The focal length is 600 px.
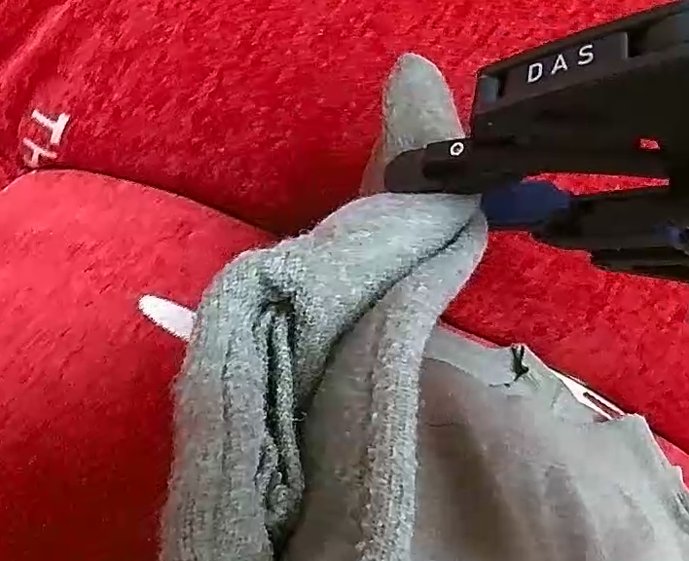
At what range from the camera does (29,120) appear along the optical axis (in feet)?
1.193

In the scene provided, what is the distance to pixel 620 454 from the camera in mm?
359

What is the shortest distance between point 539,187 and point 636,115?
0.243ft

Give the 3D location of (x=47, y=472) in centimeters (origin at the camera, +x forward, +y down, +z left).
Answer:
(18.3, 6.4, 10.3)

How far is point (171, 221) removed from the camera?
14.29 inches

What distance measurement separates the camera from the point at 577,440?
1.149ft

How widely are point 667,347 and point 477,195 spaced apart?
30.1cm

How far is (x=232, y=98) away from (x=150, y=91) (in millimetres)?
52

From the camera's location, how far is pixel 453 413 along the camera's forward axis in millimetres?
310

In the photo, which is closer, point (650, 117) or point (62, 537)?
point (650, 117)

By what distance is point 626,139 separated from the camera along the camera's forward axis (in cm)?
14.7

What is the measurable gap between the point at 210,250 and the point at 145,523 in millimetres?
196

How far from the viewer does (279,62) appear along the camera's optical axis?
1.092ft

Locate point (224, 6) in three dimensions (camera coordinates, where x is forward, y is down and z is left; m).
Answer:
(0.322, -0.163, 0.065)

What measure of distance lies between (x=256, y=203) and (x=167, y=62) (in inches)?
4.27

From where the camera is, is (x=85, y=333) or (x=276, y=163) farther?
(x=276, y=163)

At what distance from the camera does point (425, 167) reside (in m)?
0.201

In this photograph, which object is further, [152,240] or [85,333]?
[152,240]

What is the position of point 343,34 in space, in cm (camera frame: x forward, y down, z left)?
(32.7, -14.2, -0.2)

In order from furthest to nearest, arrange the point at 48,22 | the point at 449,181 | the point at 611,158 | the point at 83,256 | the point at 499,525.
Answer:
the point at 48,22
the point at 83,256
the point at 499,525
the point at 449,181
the point at 611,158

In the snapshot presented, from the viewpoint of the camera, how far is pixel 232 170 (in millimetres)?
372

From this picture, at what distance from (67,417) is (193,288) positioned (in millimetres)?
119

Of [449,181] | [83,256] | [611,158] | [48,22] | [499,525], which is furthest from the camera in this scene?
[48,22]
